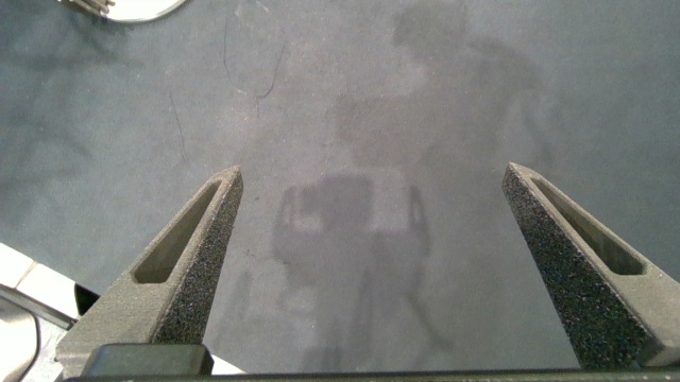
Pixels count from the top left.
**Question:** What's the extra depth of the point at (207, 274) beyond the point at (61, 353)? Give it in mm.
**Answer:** Looks like 30 millimeters.

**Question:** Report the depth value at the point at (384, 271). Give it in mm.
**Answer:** Maybe 287 millimeters.

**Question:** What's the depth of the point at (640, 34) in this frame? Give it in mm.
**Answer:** Roughly 275 millimeters.

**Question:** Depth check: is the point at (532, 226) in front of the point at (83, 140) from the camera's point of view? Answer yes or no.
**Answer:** Yes.

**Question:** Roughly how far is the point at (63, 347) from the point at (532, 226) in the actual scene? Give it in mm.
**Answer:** That's roughly 119 millimeters.

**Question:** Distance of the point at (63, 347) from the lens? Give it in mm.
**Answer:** The point at (63, 347) sits about 64 millimeters away.

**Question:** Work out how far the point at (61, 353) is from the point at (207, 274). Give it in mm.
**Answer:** ~35 millimeters

